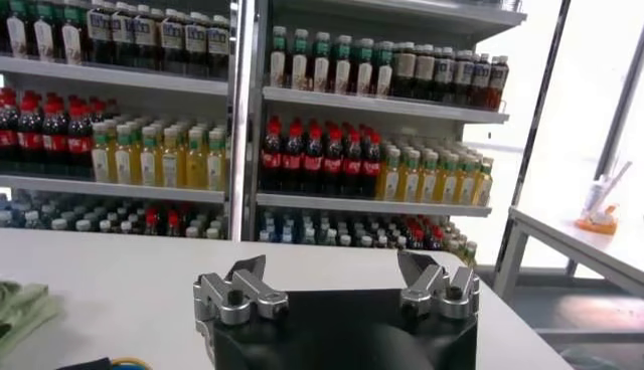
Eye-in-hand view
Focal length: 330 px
viewer distance to point (411, 138): 57.7 inches
viewer distance to point (469, 69): 45.7 inches
viewer distance to point (602, 99): 72.7 inches
